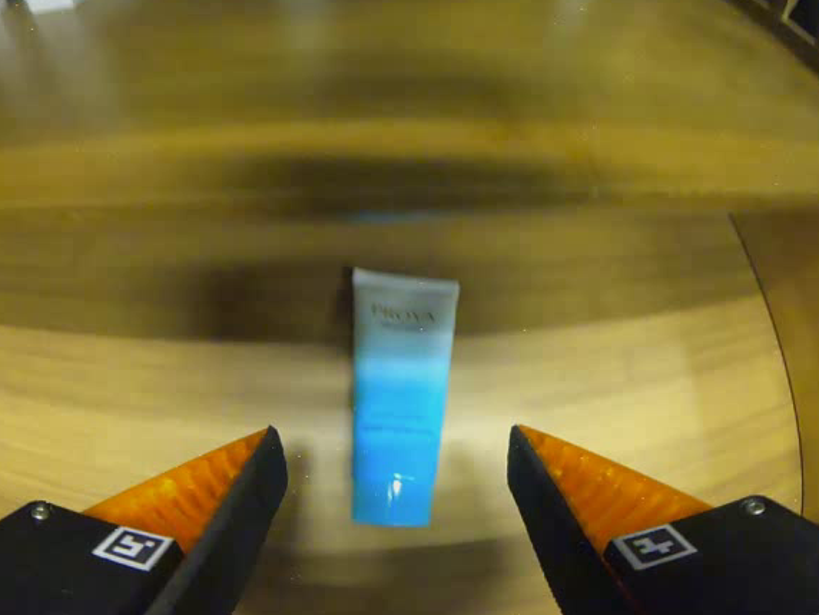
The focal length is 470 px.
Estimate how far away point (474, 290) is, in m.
0.22
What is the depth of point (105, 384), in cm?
17.8
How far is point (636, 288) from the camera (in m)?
0.23
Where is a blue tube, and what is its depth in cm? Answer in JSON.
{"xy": [404, 304], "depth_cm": 20.8}
